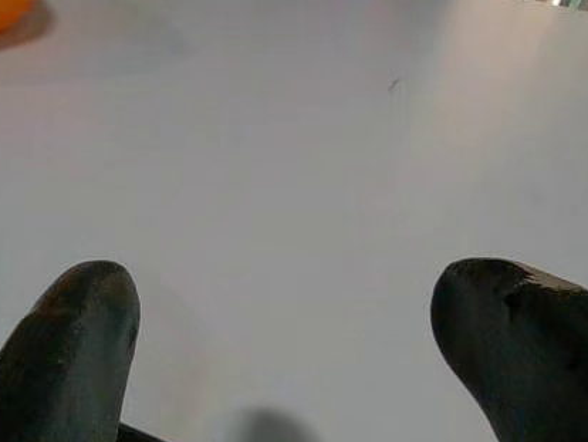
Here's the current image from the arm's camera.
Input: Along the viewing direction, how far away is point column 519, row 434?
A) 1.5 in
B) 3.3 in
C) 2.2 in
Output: B
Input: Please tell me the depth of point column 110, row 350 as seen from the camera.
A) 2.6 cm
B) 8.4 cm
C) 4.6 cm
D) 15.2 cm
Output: B
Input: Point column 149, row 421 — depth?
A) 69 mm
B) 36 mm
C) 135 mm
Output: C
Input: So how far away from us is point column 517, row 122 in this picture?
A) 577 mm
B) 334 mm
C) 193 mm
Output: B
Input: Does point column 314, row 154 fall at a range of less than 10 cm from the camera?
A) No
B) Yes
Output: A
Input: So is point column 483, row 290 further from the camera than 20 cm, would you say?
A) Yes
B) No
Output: B
